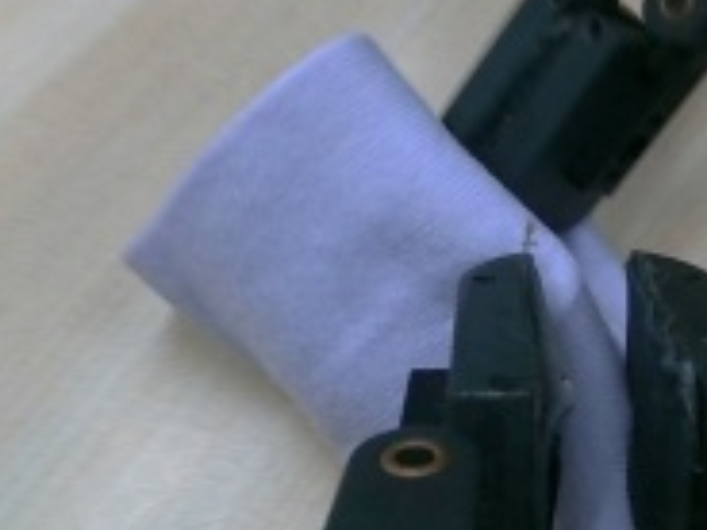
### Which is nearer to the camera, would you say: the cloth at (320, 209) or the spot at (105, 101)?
The cloth at (320, 209)

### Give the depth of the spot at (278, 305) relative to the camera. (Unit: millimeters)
Roughly 104 mm

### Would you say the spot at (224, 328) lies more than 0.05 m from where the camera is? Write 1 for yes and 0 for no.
1

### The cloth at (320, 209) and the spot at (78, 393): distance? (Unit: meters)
Roughly 0.070 m

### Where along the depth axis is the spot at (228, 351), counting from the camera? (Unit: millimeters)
Roughly 147 mm

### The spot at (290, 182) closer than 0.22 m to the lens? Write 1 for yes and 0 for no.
1

